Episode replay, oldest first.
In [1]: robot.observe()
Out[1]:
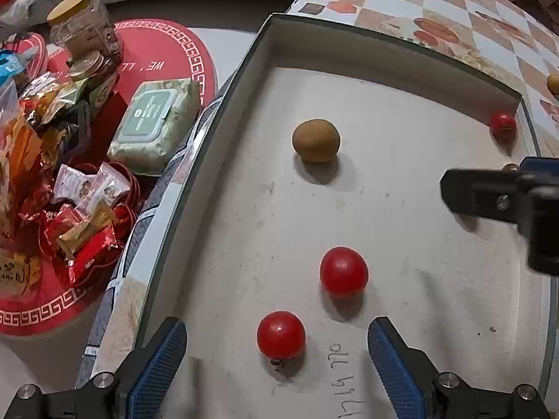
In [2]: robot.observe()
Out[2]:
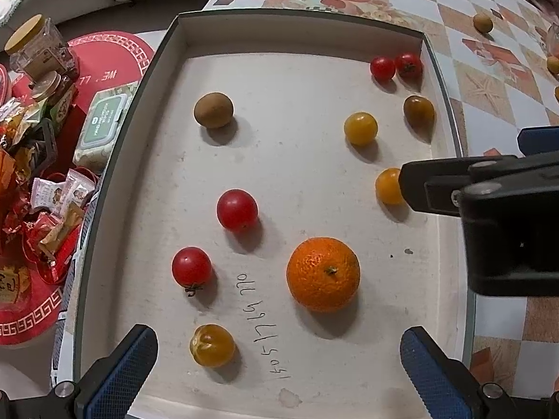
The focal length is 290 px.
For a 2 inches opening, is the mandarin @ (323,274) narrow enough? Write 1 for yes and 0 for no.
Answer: 1
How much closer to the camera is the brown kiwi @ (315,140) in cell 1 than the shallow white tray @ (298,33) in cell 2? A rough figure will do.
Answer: 2 inches
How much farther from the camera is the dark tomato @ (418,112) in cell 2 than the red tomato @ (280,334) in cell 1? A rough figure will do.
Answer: 2 inches
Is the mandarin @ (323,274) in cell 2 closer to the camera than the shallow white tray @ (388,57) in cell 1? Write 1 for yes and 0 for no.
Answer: 1
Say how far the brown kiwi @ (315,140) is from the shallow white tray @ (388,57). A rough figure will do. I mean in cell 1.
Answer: ~4 inches
